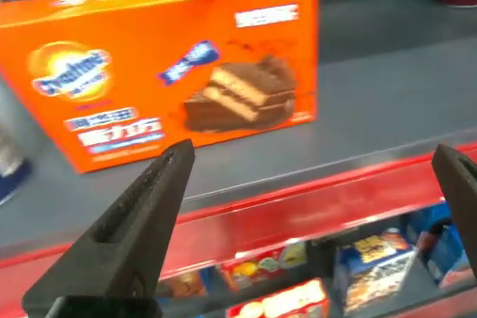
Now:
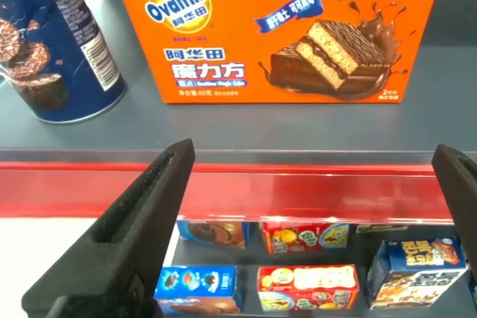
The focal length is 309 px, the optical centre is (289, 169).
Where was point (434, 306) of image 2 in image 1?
[399, 293]
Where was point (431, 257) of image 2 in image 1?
[382, 249]
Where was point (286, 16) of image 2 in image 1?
[185, 66]
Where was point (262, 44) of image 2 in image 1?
[169, 96]
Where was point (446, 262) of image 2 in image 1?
[397, 249]
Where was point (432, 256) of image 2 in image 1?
[383, 248]
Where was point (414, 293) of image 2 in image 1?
[378, 286]
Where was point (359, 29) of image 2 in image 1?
[258, 65]
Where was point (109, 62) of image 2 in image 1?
[5, 146]
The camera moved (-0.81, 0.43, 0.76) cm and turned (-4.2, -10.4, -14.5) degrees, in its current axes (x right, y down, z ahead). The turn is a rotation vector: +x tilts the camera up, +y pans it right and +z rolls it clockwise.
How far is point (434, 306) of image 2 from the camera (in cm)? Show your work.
In image 1: (399, 293)
Lens distortion: small
Corrected for the turn = (399, 293) rotated by (4.2, 10.4, 14.5) degrees = (427, 307)
Parallax in x = 427 - 434 = -7 px, too small to triangulate
Estimated depth ≈ 53.1 cm
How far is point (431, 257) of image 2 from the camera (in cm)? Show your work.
In image 1: (382, 249)
Lens distortion: small
Corrected for the turn = (382, 249) rotated by (4.2, 10.4, 14.5) degrees = (422, 259)
Parallax in x = 422 - 431 = -9 px, too small to triangulate
Estimated depth ≈ 42.7 cm
